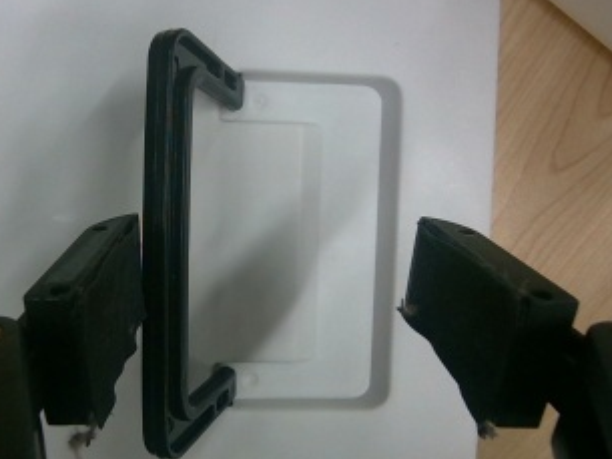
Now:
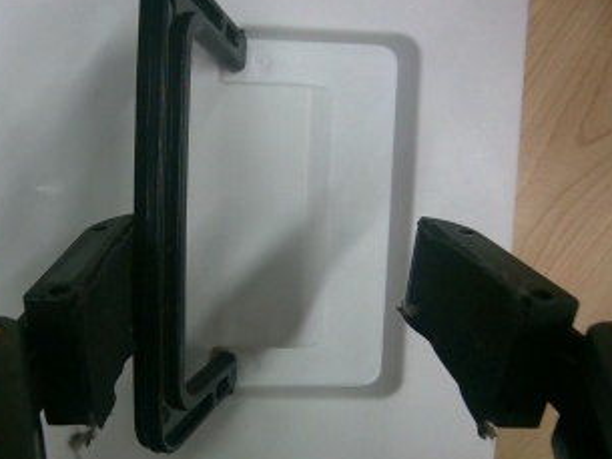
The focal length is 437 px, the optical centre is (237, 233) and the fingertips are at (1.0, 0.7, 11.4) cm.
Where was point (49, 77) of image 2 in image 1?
[64, 116]
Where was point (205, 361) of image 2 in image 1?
[207, 376]
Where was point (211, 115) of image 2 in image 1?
[211, 149]
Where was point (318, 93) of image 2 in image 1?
[308, 129]
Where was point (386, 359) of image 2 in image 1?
[374, 372]
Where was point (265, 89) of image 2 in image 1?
[261, 126]
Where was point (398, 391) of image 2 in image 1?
[386, 402]
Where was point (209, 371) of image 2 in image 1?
[211, 385]
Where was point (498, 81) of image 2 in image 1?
[473, 116]
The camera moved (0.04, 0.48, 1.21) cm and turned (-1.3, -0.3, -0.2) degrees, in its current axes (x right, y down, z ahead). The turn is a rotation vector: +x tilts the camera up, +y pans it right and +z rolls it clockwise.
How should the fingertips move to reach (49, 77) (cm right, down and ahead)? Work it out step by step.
In image 1: (64, 116)
Lens distortion: small
With the camera's turn undone = (64, 116) rotated by (1.3, 0.3, 0.2) degrees = (66, 105)
Parallax in y = 105 - 77 = 28 px
Pixels from centre = 105 - 233 = -128 px
Depth = (focal length * move down - pixels from centre * move ahead) / parallax = (437 * 0.48 - (-128) * 1.21) / 28 = (209.76 - (-154.88)) / 28 = 364.64 / 28 = 13.0 cm
Right of the camera = (x - centre x) * depth / focal length = (49 - 237) * 13.0 / 437 = -5.6 cm
Down from the camera = (y - centre y) * depth / focal length = (77 - 233) * 13.0 / 437 = -4.6 cm
From the fingertips = (right, down, depth) - fingertips = (-5.6, -4.6, 13.0) - (1.0, 0.7, 11.4) = (-6.6, -5.3, 1.6) cm
If I closed now, would that point be between the fingertips? no
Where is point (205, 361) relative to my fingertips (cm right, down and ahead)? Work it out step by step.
In image 1: (207, 376)
Lens distortion: small
With the camera's turn undone = (207, 376) rotated by (1.3, 0.3, 0.2) degrees = (209, 365)
Parallax in x = 209 - 205 = 4 px, too small to triangulate
Depth: about 13.8 cm
Right of the camera = (x - centre x) * depth / focal length = (205 - 237) * 13.8 / 437 = -1.0 cm
Down from the camera = (y - centre y) * depth / focal length = (361 - 233) * 13.8 / 437 = 4.0 cm
From the fingertips = (right, down, depth) - fingertips = (-1.0, 4.0, 13.8) - (1.0, 0.7, 11.4) = (-2.0, 3.3, 2.4) cm
If I closed now, would that point be between the fingertips? no
